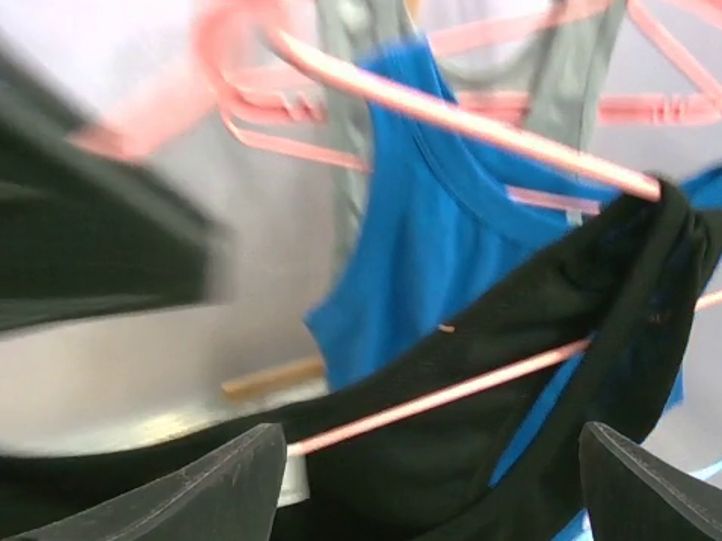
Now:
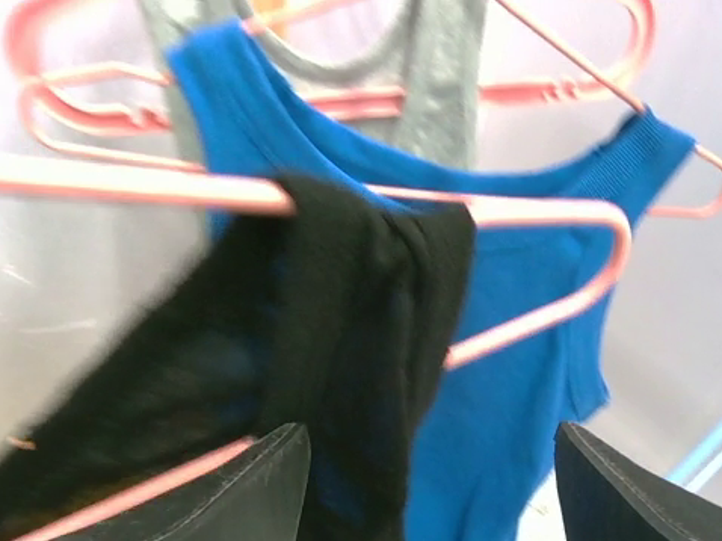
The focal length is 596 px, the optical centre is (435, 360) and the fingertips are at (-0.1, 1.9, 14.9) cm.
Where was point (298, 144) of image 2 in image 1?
[455, 149]
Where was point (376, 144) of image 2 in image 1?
[516, 153]
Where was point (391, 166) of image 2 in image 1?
[525, 173]
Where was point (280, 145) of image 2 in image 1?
[439, 148]
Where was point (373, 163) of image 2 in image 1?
[510, 170]
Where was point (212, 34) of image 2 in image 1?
[402, 49]
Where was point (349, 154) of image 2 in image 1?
[493, 161]
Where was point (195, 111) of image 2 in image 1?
[372, 112]
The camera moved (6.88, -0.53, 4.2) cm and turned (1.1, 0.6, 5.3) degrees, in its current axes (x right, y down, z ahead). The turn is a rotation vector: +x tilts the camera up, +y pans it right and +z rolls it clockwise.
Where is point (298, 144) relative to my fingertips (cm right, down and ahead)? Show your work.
In image 1: (455, 149)
Lens distortion: small
Corrected for the turn = (455, 149) rotated by (-1.1, -0.6, -5.3) degrees = (430, 161)
Parallax in x = 430 - 298 = 132 px
Pixels from centre = 430 - 435 = -5 px
Depth = (focal length * move right - pixels from centre * move ahead) / parallax = (596 * 6.88 - (-5) * 4.2) / 132 = (4100.48 - (-21)) / 132 = 4121.48 / 132 = 31.2 cm
Right of the camera = (x - centre x) * depth / focal length = (298 - 435) * 31.2 / 596 = -7.2 cm
Down from the camera = (y - centre y) * depth / focal length = (144 - 360) * 31.2 / 596 = -11.3 cm
Offset = (right, down, depth) - fingertips = (-7.2, -11.3, 31.2) - (-0.1, 1.9, 14.9) = (-7.1, -13.2, 16.3) cm
Would closing now pinch that exact spot? no
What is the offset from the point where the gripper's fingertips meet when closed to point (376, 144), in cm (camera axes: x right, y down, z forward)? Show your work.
In image 1: (516, 153)
Lens distortion: small
Corrected for the turn = (516, 153) rotated by (-1.1, -0.6, -5.3) degrees = (490, 160)
Parallax in x = 490 - 376 = 114 px
Pixels from centre = 490 - 435 = 55 px
Depth = (focal length * move right - pixels from centre * move ahead) / parallax = (596 * 6.88 - 55 * 4.2) / 114 = (4100.48 - 231) / 114 = 3869.48 / 114 = 33.9 cm
Right of the camera = (x - centre x) * depth / focal length = (376 - 435) * 33.9 / 596 = -3.4 cm
Down from the camera = (y - centre y) * depth / focal length = (144 - 360) * 33.9 / 596 = -12.3 cm
Offset = (right, down, depth) - fingertips = (-3.4, -12.3, 33.9) - (-0.1, 1.9, 14.9) = (-3.3, -14.2, 19.0) cm
Would closing now pinch that exact spot? no
